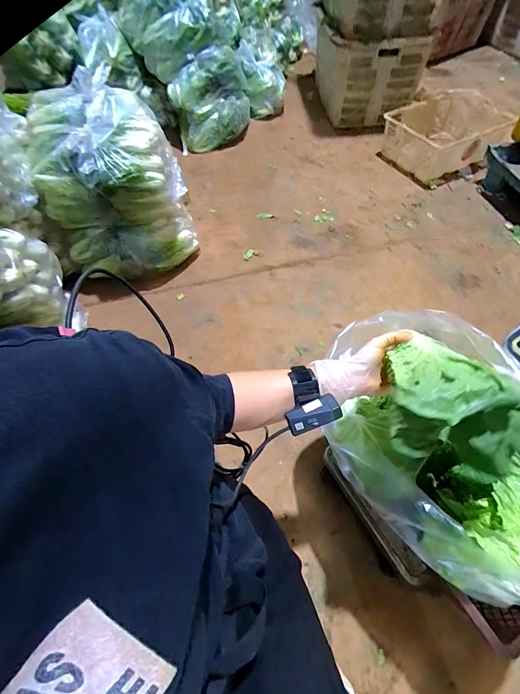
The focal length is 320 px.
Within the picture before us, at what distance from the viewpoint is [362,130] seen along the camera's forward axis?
1.723 m

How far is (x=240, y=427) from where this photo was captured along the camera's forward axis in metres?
0.431

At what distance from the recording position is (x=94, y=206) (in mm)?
938

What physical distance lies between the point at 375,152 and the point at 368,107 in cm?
35.0

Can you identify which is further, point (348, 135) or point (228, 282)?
point (348, 135)

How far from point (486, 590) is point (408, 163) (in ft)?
5.737

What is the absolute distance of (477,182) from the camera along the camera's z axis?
1474 millimetres

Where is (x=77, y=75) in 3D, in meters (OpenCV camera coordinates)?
(-0.619, -0.919, 1.070)

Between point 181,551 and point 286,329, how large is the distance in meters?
0.885

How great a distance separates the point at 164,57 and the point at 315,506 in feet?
6.734

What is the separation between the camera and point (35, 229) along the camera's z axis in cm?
101.5

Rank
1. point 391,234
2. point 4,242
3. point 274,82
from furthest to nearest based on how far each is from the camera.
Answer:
point 274,82 → point 391,234 → point 4,242

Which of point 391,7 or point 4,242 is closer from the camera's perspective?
point 4,242

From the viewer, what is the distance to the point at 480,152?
146.2 centimetres

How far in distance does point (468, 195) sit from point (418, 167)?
0.254 meters

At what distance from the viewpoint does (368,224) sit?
1.329 m

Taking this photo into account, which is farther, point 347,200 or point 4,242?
point 347,200

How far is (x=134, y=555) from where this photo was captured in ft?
0.549

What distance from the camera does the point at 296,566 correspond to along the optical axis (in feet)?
1.332

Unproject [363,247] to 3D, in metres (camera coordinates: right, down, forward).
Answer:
(0.421, -0.404, 1.282)

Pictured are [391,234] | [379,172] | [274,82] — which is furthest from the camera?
[274,82]

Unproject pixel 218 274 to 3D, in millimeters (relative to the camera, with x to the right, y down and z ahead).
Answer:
(-152, -265, 1161)

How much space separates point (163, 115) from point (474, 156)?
165.8cm
